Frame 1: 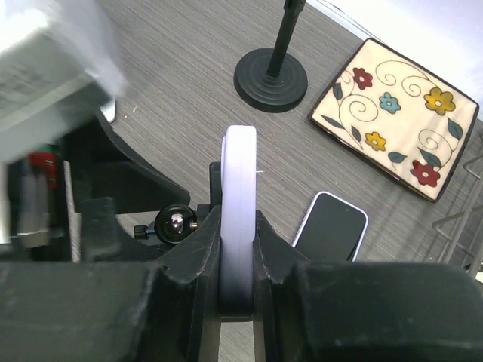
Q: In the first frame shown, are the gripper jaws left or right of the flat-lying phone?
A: Left
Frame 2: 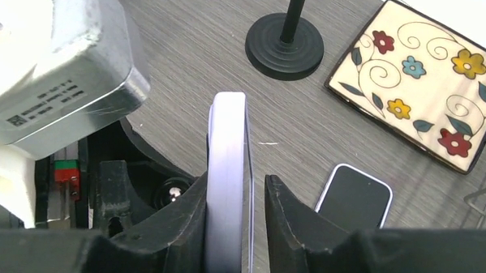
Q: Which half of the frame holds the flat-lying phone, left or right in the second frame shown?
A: Right
